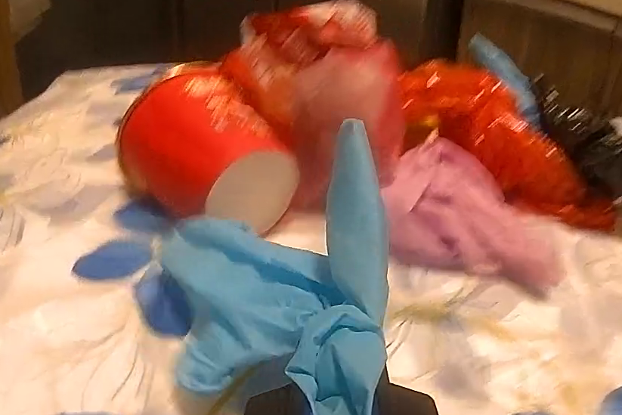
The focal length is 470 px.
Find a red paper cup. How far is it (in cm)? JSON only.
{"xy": [193, 149], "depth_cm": 19.5}
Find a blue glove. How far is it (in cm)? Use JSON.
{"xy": [484, 50], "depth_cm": 30.5}
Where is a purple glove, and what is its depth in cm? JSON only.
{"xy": [450, 217], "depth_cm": 21.8}
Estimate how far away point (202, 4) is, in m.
1.059
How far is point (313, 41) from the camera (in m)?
0.195
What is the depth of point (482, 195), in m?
0.228
